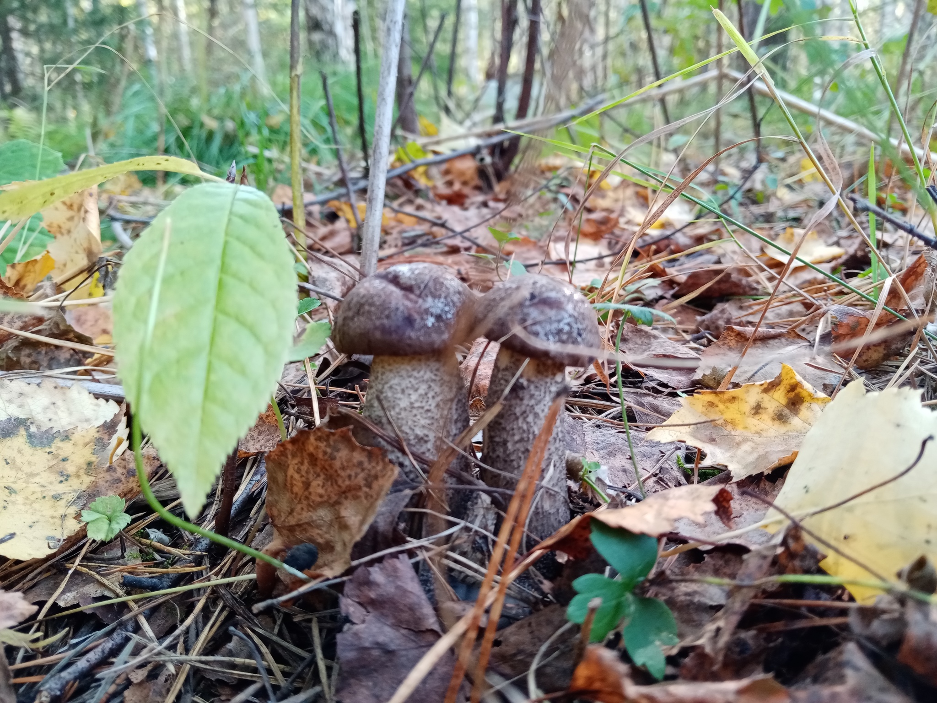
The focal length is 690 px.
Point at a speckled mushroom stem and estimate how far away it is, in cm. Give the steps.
Location: (523, 434)
Edges: (515, 352), (541, 537)
Span in pixels = √((541 - 515)² + (537 - 352)²) = 187 px
Actual span ≈ 5.5 cm
Distance = focal length × actual span / span in pixels = 690 × 5.5 / 187 = 20.3 cm
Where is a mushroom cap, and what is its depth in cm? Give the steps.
Location: (403, 312)
Edges: (334, 327), (472, 297)
Span in pixels = √((472 - 334)² + (327 - 297)²) = 141 px
Actual span ≈ 3.9 cm
Distance = focal length × actual span / span in pixels = 690 × 3.9 / 141 = 19.1 cm
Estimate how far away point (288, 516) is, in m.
0.195
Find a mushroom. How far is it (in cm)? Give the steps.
Location: (533, 391)
Edges: (530, 532), (537, 277)
Span in pixels = √((537 - 530)² + (532 - 277)²) = 255 px
Actual span ≈ 7.3 cm
Distance = focal length × actual span / span in pixels = 690 × 7.3 / 255 = 19.8 cm
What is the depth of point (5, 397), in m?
0.234
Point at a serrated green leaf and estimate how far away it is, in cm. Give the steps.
Location: (206, 328)
Edges: (186, 511), (226, 185)
Span in pixels = √((226 - 186)² + (511 - 185)²) = 328 px
Actual span ≈ 7.1 cm
Distance = focal length × actual span / span in pixels = 690 × 7.1 / 328 = 14.9 cm
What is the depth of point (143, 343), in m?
0.142
